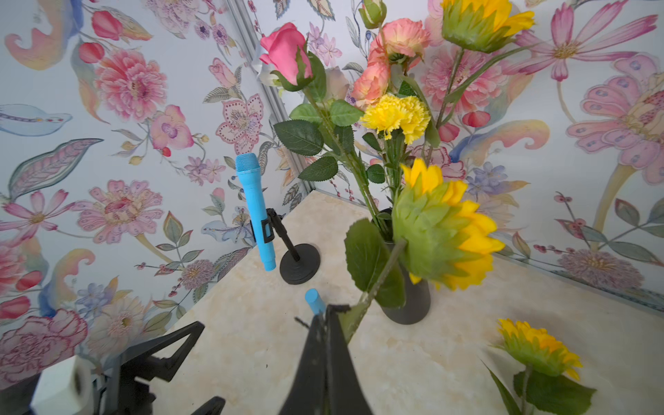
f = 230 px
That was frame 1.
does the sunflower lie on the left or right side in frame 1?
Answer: right
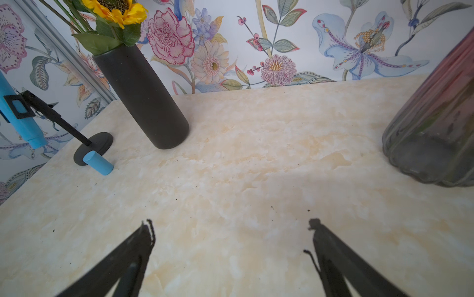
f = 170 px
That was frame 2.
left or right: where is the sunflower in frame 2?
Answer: left
